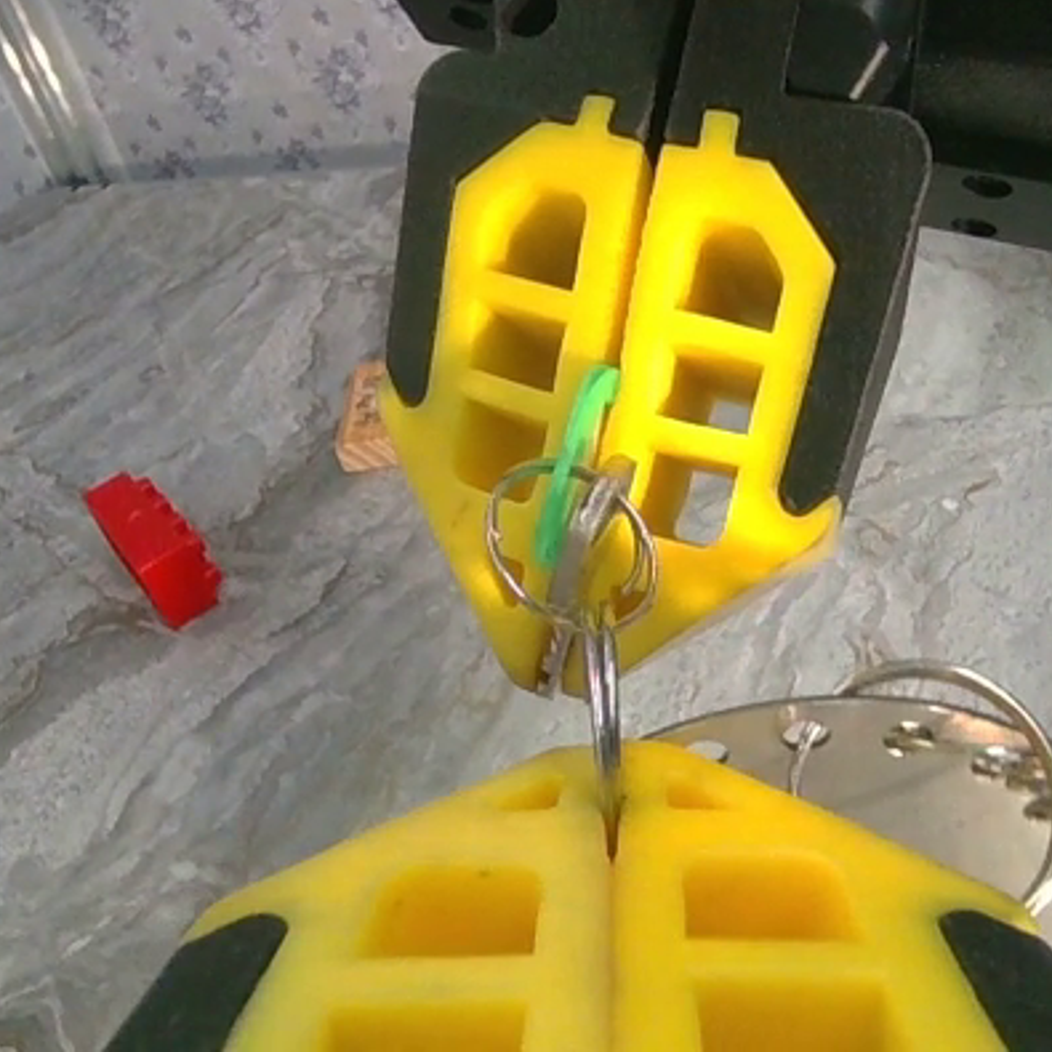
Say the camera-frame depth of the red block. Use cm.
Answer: 36.8 centimeters
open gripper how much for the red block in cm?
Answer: 2.8 centimeters
